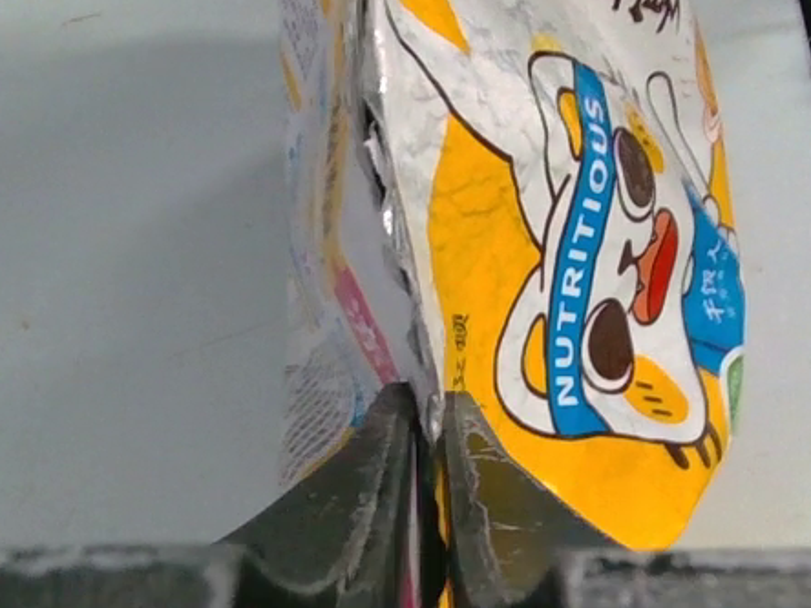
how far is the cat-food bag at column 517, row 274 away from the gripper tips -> Around 0.047 m.
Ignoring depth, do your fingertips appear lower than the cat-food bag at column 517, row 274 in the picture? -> Yes.
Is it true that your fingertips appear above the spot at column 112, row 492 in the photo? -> Yes.
